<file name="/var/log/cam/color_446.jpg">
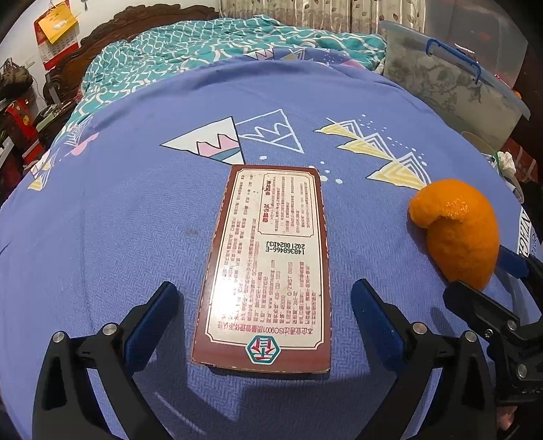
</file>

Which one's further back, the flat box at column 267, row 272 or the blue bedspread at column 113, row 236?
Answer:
The blue bedspread
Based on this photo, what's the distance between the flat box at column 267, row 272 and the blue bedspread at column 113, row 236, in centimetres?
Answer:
13 cm
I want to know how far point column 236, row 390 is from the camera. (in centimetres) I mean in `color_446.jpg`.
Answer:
8 cm
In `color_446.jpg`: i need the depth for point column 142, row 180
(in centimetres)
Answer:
17 cm
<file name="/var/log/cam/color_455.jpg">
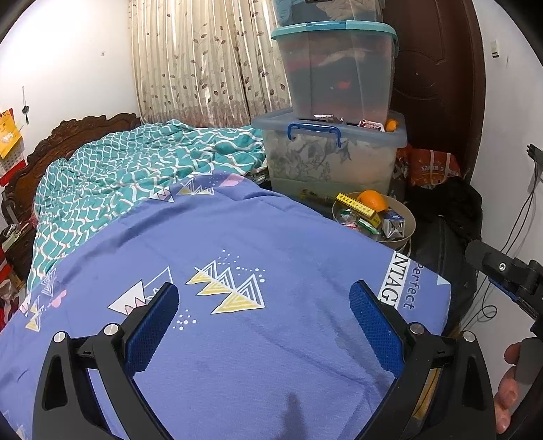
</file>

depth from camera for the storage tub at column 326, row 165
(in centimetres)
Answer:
58 cm
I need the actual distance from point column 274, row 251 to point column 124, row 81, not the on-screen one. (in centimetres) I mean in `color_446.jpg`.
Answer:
102 cm
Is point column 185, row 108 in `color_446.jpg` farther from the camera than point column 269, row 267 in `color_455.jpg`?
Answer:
Nope
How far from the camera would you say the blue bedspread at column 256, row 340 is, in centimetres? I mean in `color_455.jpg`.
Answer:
24 cm
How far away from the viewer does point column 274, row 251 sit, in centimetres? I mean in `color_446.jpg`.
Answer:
10 cm
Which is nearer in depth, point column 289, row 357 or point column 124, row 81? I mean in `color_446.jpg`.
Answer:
Point column 289, row 357
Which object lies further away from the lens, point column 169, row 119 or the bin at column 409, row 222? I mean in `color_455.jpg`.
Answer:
Point column 169, row 119
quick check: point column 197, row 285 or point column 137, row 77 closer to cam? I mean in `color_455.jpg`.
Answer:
Point column 197, row 285
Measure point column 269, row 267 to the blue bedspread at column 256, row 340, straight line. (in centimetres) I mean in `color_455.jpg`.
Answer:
13 cm
